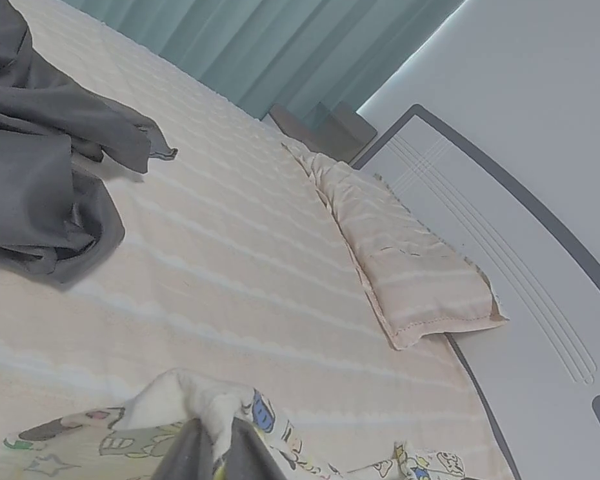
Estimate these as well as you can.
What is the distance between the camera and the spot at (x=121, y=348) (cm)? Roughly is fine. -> 22 centimeters
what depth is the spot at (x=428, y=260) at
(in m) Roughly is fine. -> 0.82 meters
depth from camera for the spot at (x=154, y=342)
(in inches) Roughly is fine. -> 10 inches
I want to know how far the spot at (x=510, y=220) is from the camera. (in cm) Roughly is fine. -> 94 centimeters
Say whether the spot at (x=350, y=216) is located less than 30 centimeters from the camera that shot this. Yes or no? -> no
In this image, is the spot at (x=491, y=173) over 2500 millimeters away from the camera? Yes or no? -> no
